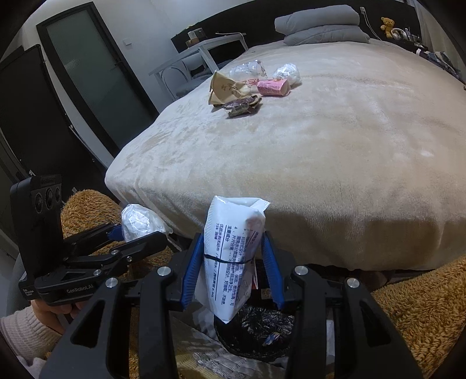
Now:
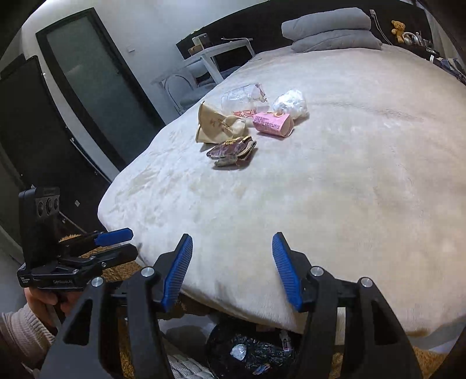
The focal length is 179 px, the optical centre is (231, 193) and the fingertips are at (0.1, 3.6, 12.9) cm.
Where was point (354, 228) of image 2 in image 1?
[346, 138]
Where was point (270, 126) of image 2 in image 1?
[272, 88]
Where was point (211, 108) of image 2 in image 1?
[223, 75]
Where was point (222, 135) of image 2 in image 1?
[232, 97]
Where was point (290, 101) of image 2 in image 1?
[287, 71]
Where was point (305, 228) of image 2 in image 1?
[308, 140]
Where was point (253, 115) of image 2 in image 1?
[256, 83]
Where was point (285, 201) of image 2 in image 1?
[290, 129]
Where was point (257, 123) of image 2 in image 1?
[261, 87]
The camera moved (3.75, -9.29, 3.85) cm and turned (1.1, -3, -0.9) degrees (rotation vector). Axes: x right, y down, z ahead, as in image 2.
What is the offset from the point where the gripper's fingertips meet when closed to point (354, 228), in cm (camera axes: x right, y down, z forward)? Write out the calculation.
Same point in image 1: (346, 138)
Lens distortion: too large to triangulate
Depth by eye ≈ 13.2 cm
Right of the camera ≈ 11.2 cm
Down from the camera ≈ 3.1 cm
From the fingertips = (right, down, depth) - fingertips = (11.2, 3.1, 13.2) - (0.1, 3.6, 12.9) = (11.1, -0.5, 0.3) cm
Would closing now pinch that exact spot? no
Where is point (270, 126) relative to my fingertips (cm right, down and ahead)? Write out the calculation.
Same point in image 1: (272, 88)
Lens distortion: too large to triangulate
Depth by eye ≈ 25.3 cm
Right of the camera ≈ 6.0 cm
Down from the camera ≈ -10.1 cm
From the fingertips = (right, down, depth) - fingertips = (6.0, -10.1, 25.3) - (0.1, 3.6, 12.9) = (5.9, -13.7, 12.4) cm
Would closing now pinch that exact spot? no
